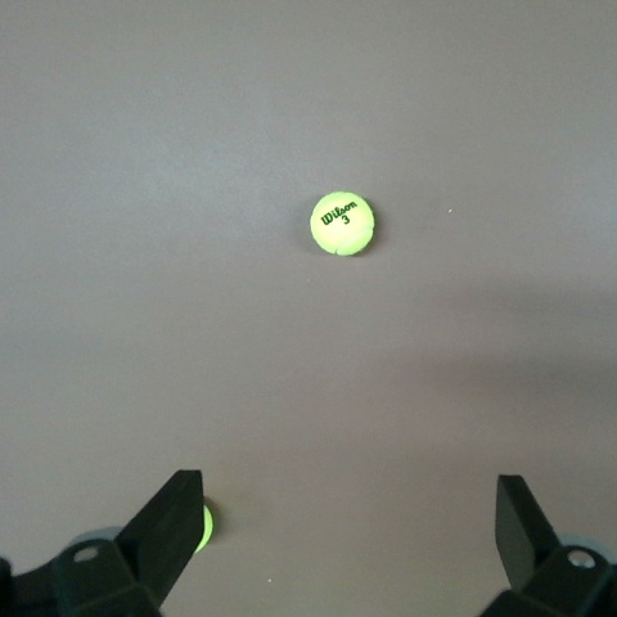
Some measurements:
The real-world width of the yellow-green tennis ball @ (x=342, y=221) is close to 2.6 inches.
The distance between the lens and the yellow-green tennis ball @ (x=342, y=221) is 20.3 inches.
